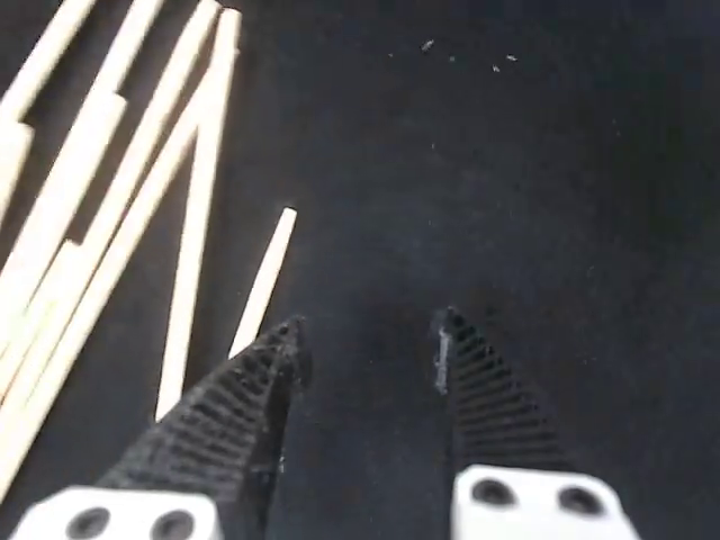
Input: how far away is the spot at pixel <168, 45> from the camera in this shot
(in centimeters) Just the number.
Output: 14.3
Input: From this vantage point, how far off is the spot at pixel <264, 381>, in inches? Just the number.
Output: 4.2
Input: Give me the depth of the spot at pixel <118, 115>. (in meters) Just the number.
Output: 0.143
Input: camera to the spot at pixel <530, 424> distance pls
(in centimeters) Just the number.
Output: 9.3
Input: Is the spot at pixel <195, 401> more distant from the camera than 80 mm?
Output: Yes
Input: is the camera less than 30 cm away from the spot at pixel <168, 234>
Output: Yes
